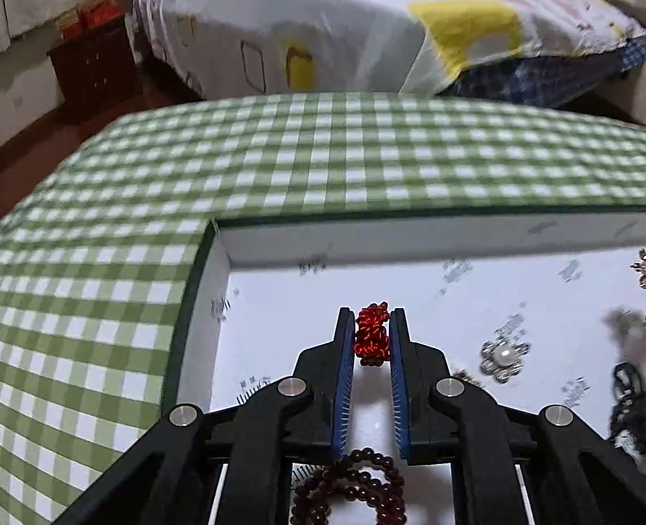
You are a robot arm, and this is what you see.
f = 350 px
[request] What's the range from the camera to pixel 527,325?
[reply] 15.5 centimetres
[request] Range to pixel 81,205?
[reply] 27.4 centimetres
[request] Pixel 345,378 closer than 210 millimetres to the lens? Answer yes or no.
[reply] yes
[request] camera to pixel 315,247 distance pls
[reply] 18.3 centimetres
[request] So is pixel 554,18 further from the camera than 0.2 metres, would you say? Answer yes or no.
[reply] yes
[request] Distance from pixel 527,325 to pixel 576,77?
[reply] 82.3 centimetres
